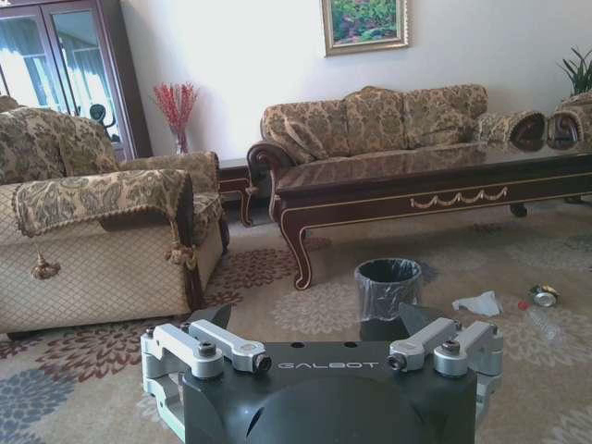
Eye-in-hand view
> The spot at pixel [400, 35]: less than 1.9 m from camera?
No.
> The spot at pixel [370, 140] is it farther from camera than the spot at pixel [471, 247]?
Yes.
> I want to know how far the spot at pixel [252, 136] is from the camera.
Roughly 3.60 m.
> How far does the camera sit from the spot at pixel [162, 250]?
Roughly 1.49 m.
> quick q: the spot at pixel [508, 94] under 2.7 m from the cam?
No.
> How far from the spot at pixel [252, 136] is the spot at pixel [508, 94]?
Roughly 2.56 m.
